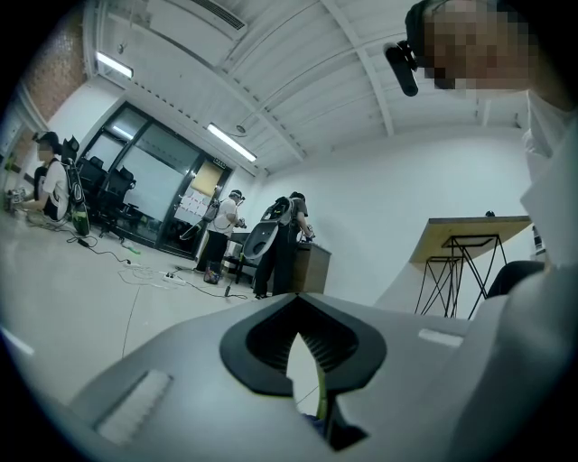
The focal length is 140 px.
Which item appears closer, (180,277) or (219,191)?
(180,277)

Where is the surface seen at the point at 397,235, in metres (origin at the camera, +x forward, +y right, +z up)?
(1.267, 1.145, -0.081)

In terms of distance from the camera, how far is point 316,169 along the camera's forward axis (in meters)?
2.485

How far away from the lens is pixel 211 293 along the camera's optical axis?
1.113 meters

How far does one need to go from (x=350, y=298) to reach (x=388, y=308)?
40.9cm

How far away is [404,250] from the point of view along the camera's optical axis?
1.176 meters

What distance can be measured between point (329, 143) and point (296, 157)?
2.504 feet

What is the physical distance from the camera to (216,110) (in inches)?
80.45

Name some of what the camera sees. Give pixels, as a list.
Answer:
- ceiling [297, 72]

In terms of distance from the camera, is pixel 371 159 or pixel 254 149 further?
pixel 254 149

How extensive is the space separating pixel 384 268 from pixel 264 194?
294.8 cm

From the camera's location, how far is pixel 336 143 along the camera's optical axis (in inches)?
93.31

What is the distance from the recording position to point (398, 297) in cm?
104.3

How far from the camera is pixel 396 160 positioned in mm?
1539

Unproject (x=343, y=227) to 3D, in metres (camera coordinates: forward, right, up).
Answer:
(1.717, 0.669, 0.010)

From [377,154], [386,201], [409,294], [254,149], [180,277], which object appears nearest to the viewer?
[409,294]

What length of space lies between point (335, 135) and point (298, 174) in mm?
1067

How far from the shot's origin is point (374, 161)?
5.782 ft
